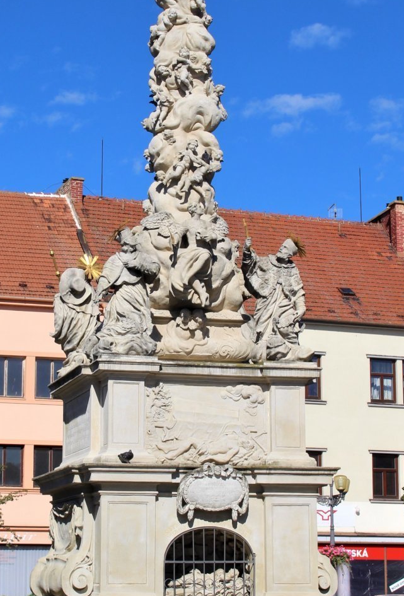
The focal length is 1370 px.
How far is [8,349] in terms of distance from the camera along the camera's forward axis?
139 feet

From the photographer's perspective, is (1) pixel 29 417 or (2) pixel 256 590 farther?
(1) pixel 29 417

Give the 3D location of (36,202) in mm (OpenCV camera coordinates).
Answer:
(-5610, -3242, 46145)

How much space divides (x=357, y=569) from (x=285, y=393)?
26274 mm

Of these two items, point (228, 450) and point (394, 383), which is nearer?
point (228, 450)

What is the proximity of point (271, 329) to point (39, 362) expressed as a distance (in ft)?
86.6

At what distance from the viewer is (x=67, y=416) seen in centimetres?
1821

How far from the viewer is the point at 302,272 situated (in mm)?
44847

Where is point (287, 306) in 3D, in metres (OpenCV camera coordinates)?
(1.08, 0.11, 17.23)

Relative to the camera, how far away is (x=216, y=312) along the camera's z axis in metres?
17.3

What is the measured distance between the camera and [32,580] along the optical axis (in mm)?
17605

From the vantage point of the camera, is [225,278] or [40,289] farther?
[40,289]

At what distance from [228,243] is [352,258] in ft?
95.2

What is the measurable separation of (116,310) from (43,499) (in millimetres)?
26432

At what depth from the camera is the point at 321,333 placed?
43124 millimetres

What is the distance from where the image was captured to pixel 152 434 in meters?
16.2

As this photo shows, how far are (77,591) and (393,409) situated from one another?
94.1ft

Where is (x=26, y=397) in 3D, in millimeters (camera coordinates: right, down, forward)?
(-5432, 3068, 42396)

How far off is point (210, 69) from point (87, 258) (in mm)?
3010

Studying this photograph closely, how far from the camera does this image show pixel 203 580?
16.2 metres

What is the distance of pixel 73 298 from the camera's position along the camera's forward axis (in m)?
17.5
